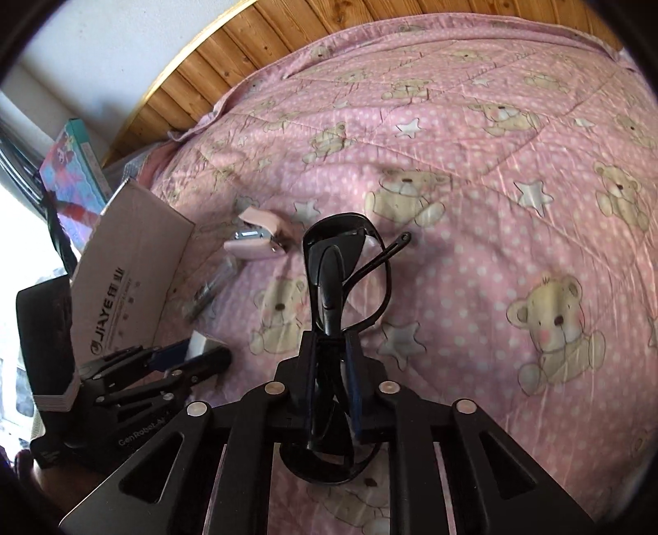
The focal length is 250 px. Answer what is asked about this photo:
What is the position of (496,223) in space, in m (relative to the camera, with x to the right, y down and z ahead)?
(0.102, -0.030, 0.125)

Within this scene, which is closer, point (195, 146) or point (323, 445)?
point (323, 445)

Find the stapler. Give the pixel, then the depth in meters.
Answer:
(257,238), 0.193 meters

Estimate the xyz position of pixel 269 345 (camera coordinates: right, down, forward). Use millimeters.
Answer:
(-39, 50, 169)

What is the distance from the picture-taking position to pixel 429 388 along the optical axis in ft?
0.361

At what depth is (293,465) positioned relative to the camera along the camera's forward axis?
0.087 metres

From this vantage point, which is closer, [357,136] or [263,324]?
[263,324]

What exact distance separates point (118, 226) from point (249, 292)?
19.0 cm

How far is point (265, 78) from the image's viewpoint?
42.1 centimetres

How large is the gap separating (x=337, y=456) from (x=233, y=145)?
0.434 meters

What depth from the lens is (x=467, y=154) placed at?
0.154 m

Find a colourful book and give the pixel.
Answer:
(74, 181)

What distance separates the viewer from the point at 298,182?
23.1cm

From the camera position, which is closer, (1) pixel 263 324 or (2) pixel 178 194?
(1) pixel 263 324

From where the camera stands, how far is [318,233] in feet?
0.444

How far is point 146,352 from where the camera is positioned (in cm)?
16.5

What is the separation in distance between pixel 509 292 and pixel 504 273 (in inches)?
0.44

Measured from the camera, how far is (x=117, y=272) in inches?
8.50

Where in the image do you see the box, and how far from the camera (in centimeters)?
(136, 268), 23.8 centimeters

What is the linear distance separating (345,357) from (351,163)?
0.167 metres
